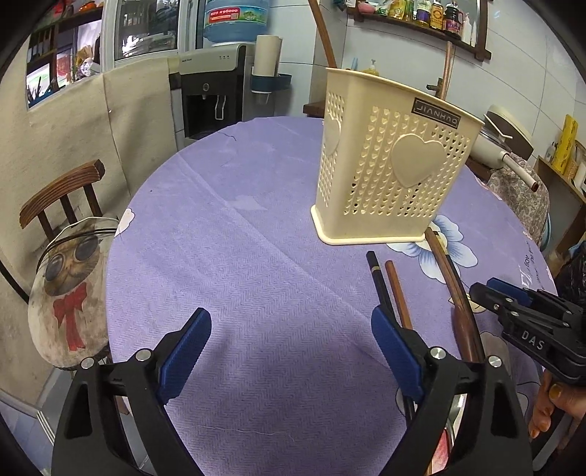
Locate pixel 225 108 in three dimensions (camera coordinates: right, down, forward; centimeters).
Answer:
(-25.5, -52.3, 70.7)

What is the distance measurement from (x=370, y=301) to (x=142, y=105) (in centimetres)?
97.8

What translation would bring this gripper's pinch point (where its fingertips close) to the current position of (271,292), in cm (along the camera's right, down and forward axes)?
(-1.6, 0.1, 4.3)

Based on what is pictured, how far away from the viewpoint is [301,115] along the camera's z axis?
0.878 m

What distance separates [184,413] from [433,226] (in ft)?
1.080

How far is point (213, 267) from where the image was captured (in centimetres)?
18.5

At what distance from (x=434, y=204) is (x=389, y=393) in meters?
0.185

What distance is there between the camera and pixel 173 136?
82.0 cm

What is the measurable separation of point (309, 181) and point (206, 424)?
0.950 ft

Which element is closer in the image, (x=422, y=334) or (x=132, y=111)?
(x=422, y=334)

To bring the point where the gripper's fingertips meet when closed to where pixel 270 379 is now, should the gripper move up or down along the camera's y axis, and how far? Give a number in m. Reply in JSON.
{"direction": "down", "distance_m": 0.051}

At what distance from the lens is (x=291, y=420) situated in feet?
0.353

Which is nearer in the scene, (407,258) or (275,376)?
(275,376)

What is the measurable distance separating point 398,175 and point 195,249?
19.1cm

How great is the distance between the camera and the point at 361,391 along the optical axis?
12.2 centimetres

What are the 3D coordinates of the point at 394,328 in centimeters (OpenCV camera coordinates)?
(4.6, 3.7, 8.9)

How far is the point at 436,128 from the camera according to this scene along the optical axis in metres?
0.132

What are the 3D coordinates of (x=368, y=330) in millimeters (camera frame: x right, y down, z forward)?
(58, 64, 156)

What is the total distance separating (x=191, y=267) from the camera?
0.600 feet

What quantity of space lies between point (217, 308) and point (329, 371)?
3.65 inches

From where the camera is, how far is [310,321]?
0.159 meters

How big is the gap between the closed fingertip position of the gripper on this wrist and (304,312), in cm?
3.7

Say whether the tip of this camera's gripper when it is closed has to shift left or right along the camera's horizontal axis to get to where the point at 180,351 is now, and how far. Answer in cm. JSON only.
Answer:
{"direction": "left", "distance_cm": 4.5}

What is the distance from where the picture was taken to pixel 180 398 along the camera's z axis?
107mm

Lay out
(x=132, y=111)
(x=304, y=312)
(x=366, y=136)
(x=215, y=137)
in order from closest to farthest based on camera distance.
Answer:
1. (x=366, y=136)
2. (x=304, y=312)
3. (x=215, y=137)
4. (x=132, y=111)

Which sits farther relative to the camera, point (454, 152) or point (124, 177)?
point (124, 177)

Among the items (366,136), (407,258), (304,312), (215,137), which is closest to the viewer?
(366,136)
